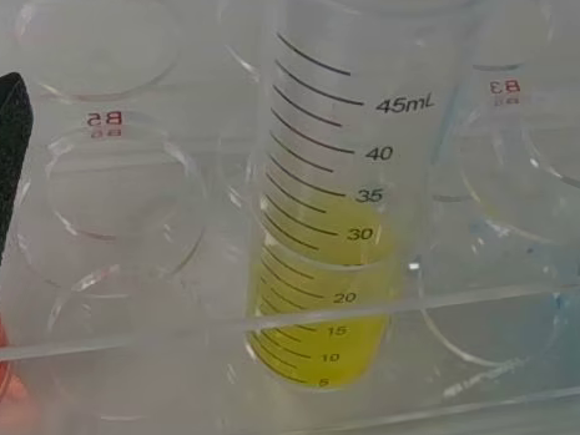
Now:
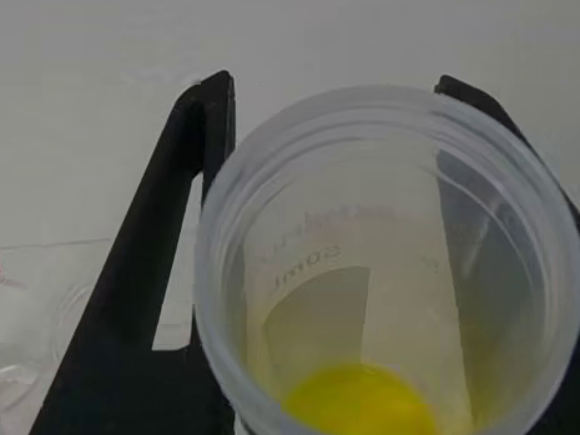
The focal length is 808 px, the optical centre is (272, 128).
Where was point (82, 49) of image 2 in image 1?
out of view
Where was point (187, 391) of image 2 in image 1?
on the gripper
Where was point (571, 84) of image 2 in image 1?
out of view
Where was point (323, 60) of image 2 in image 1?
out of view
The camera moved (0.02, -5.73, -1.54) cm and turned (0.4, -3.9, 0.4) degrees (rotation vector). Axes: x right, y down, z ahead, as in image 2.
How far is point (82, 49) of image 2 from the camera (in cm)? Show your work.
In image 1: out of view, so can't triangulate
Estimated depth ≈ 30.3 cm
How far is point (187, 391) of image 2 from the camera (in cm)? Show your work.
In image 1: it moves with the camera, so can't triangulate
Estimated depth ≈ 7.4 cm
